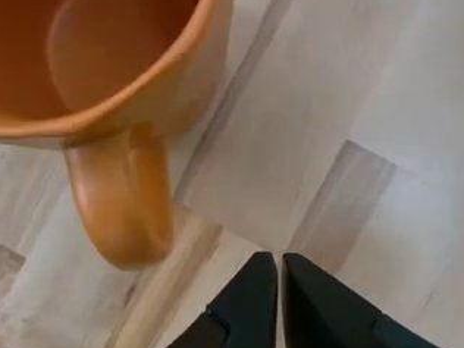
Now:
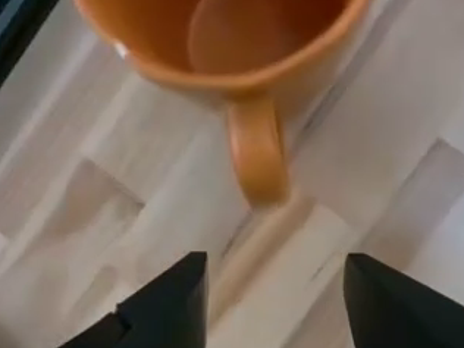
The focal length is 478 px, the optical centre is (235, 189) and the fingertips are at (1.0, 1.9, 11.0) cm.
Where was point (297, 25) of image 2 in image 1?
[169, 32]
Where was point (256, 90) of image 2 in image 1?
[95, 129]
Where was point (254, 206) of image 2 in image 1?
[122, 266]
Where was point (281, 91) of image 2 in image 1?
[138, 119]
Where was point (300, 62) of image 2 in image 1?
[140, 87]
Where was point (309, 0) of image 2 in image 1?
out of view
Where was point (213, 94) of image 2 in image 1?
[52, 140]
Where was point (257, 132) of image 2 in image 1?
[109, 179]
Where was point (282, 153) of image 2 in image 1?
[163, 186]
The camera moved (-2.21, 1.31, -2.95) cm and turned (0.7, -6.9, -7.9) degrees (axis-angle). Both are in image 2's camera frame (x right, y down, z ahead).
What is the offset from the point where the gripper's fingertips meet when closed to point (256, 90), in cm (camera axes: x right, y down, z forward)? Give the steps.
Same point in image 1: (95, 129)
Lens distortion: small
Without the rotation = (95, 129) rotated by (-0.7, 6.9, 7.9) degrees = (164, 122)
Shift in x = 164 - 256 = -92 px
Pixels from centre = 164 - 235 = -71 px
Depth = (focal length * move right - pixels from centre * move ahead) / shift = (478 * (-2.21) - (-71) * (-2.95)) / (-92) = (-1056.38 - 209.45) / (-92) = -1265.83 / (-92) = 13.8 cm
Right of the camera = (x - centre x) * depth / focal length = (256 - 235) * 13.8 / 478 = 0.6 cm
Down from the camera = (y - centre y) * depth / focal length = (90 - 189) * 13.8 / 478 = -2.9 cm
Offset = (right, down, depth) - fingertips = (0.6, -2.9, 13.8) - (1.0, 1.9, 11.0) = (-0.4, -4.8, 2.8) cm
Between the fingers? no
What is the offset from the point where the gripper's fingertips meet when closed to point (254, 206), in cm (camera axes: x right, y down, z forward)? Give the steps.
Same point in image 1: (122, 266)
Lens distortion: small
Without the rotation = (122, 266) rotated by (-0.7, 6.9, 7.9) degrees = (171, 258)
Shift in x = 171 - 254 = -83 px
Pixels from centre = 171 - 235 = -64 px
Depth = (focal length * move right - pixels from centre * move ahead) / shift = (478 * (-2.21) - (-64) * (-2.95)) / (-83) = (-1056.38 - 188.8) / (-83) = -1245.18 / (-83) = 15.0 cm
Right of the camera = (x - centre x) * depth / focal length = (254 - 235) * 15.0 / 478 = 0.6 cm
Down from the camera = (y - centre y) * depth / focal length = (206 - 189) * 15.0 / 478 = 0.5 cm
Offset = (right, down, depth) - fingertips = (0.6, 0.5, 15.0) - (1.0, 1.9, 11.0) = (-0.4, -1.4, 4.0) cm
Between the fingers? no
